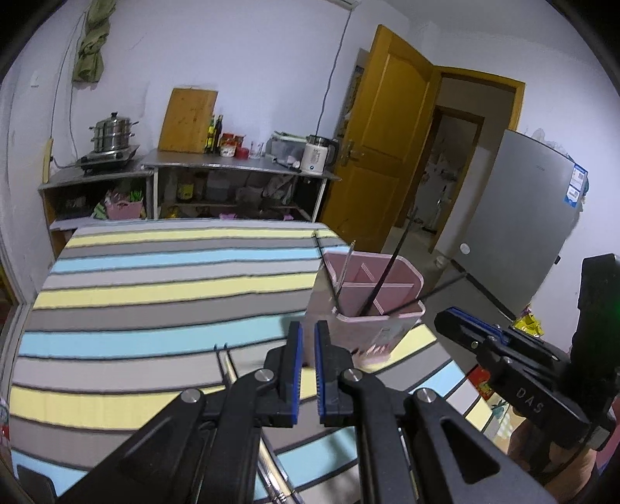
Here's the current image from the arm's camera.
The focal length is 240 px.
Operator: Of the spot at x=186, y=81 and the spot at x=376, y=233, which lies nearer to the camera?
Robot: The spot at x=186, y=81
Operator: Find the depth of the spot at x=167, y=132.
Robot: 45.1 in
Operator: How far is the spot at x=388, y=156 from me, looking through this camera?
Robot: 64.3 in
Operator: How far from the camera would you say the spot at x=295, y=350 is?
Robot: 3.7 in
Operator: From the camera's point of view, which is nearer: the spot at x=496, y=247 or the spot at x=415, y=154?
Robot: The spot at x=496, y=247
Operator: Measure how far the spot at x=496, y=247 and the spot at x=186, y=81 are from each other.
Robot: 77.8 in
Operator: How far is the spot at x=295, y=350 to the spot at x=376, y=233?
Robot: 84.4 in
